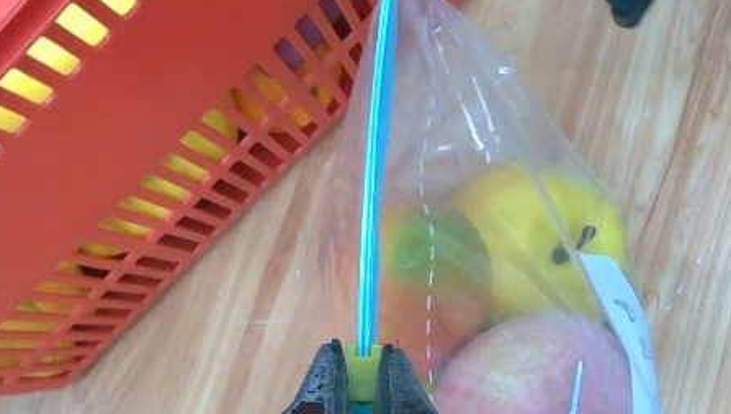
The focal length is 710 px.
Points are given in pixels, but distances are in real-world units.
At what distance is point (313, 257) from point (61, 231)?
0.147 metres

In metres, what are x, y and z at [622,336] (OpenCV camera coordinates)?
(0.077, 0.039, 0.209)

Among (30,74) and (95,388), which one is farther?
(95,388)

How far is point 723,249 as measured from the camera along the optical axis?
0.348m

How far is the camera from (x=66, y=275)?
1.186 ft

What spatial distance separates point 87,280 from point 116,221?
4.1cm

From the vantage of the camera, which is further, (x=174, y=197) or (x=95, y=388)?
(x=95, y=388)

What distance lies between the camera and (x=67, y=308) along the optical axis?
387 mm

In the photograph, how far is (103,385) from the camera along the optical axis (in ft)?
1.485

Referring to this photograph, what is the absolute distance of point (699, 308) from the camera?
344 millimetres

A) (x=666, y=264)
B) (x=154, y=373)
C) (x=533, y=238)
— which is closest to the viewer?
(x=533, y=238)

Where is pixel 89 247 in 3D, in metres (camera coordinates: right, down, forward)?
(-0.143, 0.022, 0.366)

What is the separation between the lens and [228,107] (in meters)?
0.350

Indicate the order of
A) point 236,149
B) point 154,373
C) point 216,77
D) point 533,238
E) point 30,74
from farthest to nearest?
1. point 154,373
2. point 236,149
3. point 216,77
4. point 30,74
5. point 533,238

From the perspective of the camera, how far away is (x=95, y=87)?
0.283 m

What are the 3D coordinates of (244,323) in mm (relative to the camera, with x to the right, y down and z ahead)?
(-74, 72, 430)

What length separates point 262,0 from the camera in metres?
0.312

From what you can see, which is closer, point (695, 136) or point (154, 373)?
point (695, 136)

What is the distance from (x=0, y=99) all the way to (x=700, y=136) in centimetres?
32.3

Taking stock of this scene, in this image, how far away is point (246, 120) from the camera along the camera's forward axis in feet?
1.200

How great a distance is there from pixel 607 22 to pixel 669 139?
7.8cm

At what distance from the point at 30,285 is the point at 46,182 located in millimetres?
71

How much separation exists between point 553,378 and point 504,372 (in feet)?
0.046
